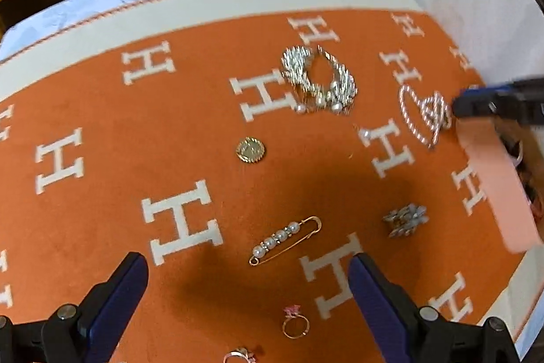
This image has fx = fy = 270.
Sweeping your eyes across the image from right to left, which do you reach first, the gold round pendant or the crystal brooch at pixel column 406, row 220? The crystal brooch.
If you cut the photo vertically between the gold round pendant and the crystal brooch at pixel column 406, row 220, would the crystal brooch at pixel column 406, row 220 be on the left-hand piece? No.
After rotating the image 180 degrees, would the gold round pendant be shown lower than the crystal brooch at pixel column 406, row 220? Yes.
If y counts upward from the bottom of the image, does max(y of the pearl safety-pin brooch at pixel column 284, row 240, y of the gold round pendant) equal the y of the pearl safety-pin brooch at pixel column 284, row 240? No.
